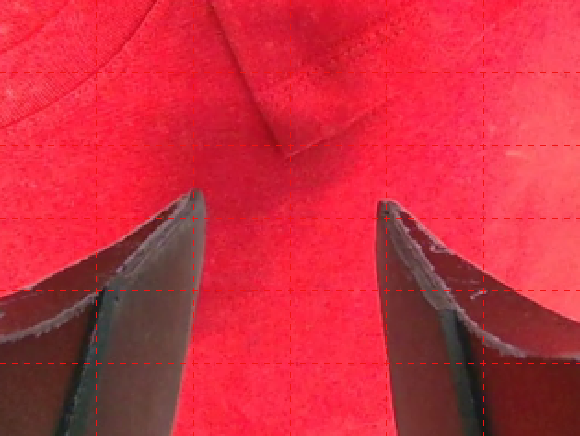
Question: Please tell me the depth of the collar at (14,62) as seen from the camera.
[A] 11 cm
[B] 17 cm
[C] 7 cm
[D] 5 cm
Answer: B

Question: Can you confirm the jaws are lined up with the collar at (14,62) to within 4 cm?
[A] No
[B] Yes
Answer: A

